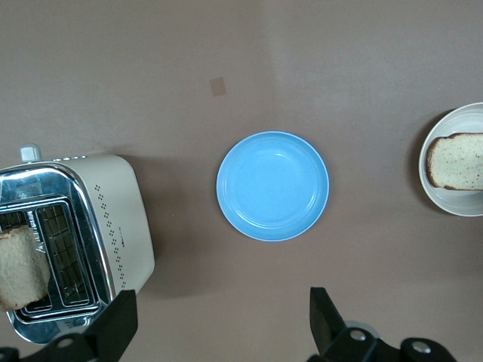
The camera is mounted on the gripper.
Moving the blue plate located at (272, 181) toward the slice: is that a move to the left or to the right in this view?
right
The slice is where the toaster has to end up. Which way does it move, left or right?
right
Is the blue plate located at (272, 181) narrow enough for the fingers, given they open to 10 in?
Yes.
